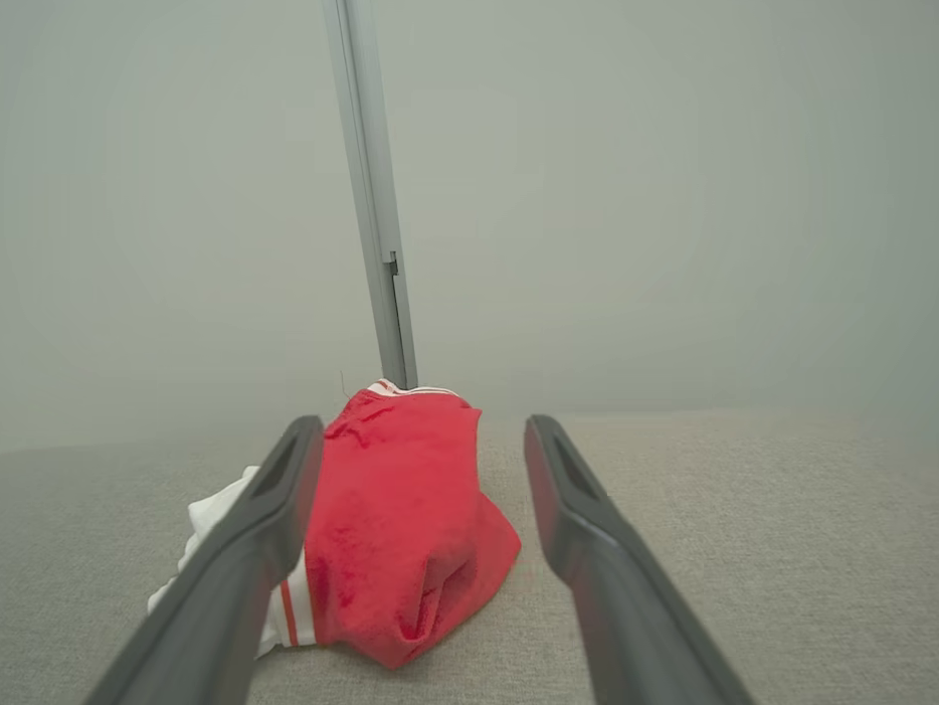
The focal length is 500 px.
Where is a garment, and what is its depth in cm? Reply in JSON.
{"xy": [411, 547], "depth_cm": 21.6}
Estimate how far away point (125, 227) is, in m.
0.765
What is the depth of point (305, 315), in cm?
78.3
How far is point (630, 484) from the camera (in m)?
0.346
